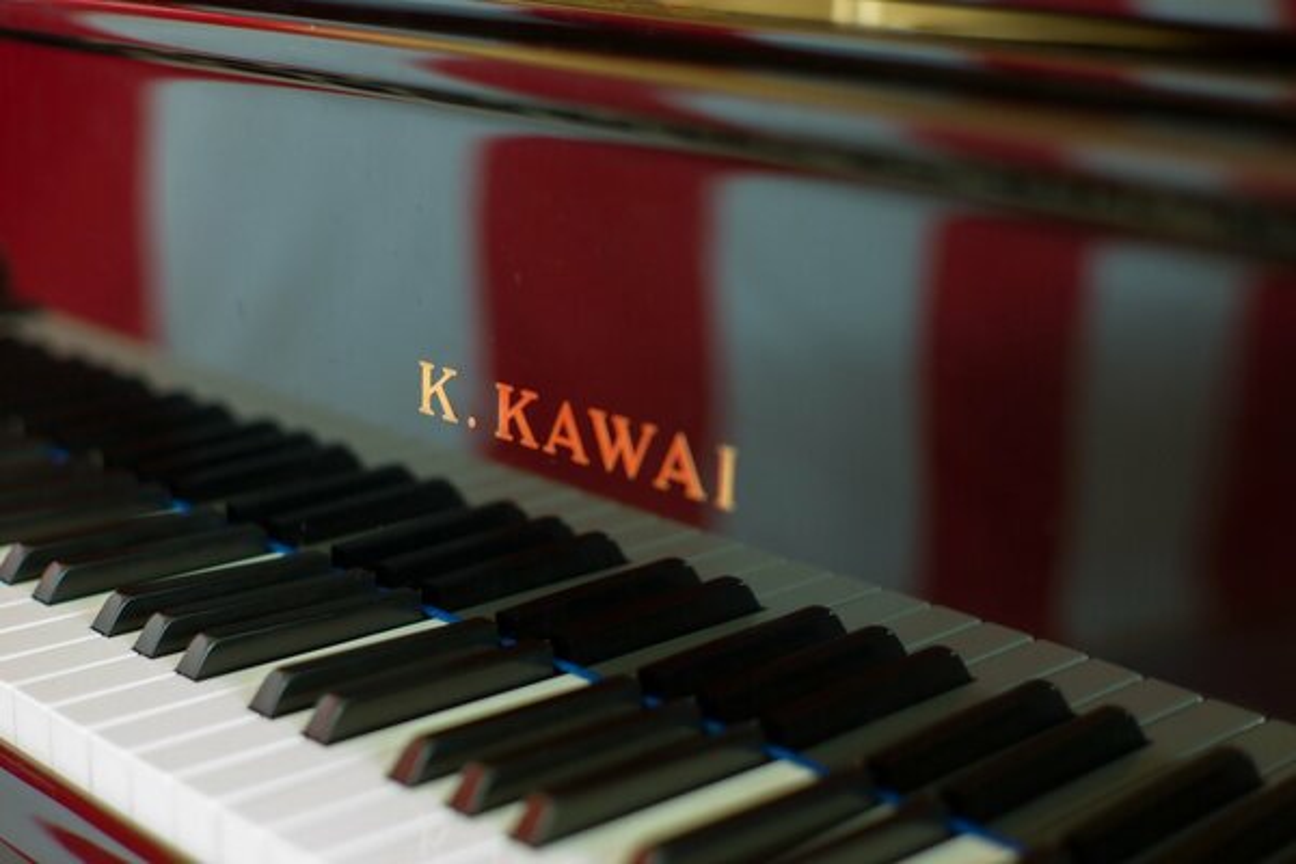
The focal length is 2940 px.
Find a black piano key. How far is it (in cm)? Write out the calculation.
Pixel: (636, 785)
Endpoints: (513, 832), (759, 741)
Apparent size = √((759 - 513)² + (832 - 741)²) = 262 px
Real size ≈ 7.4 cm
Depth = focal length × real size / apparent size = 2940 × 7.4 / 262 = 83.0 cm
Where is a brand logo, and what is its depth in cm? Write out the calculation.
Pixel: (590, 439)
Endpoints: (422, 387), (733, 482)
Apparent size = √((733 - 422)² + (482 - 387)²) = 325 px
Real size ≈ 10.1 cm
Depth = focal length × real size / apparent size = 2940 × 10.1 / 325 = 91.4 cm
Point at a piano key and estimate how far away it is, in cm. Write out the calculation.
Pixel: (141, 705)
Endpoints: (20, 726), (435, 623)
Apparent size = √((435 - 20)² + (726 - 623)²) = 428 px
Real size ≈ 13.2 cm
Depth = focal length × real size / apparent size = 2940 × 13.2 / 428 = 90.7 cm
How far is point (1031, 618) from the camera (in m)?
0.82
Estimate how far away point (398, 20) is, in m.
0.94
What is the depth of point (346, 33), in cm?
95.0
